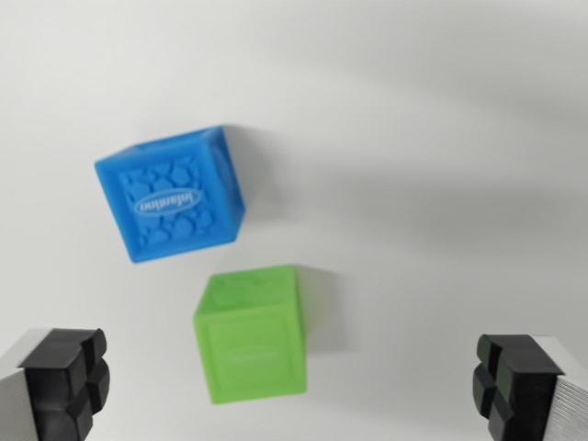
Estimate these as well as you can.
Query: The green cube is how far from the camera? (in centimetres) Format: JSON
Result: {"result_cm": 24.6}
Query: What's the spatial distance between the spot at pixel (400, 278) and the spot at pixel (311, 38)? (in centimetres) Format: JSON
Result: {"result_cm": 15.2}
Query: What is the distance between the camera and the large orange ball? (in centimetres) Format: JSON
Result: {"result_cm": null}
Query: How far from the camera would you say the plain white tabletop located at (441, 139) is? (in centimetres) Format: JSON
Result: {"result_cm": 26.8}
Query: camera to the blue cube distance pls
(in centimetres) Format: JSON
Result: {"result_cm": 22.4}
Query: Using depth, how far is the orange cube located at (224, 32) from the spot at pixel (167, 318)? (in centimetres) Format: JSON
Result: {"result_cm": null}
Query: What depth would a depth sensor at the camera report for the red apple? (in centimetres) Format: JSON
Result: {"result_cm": null}
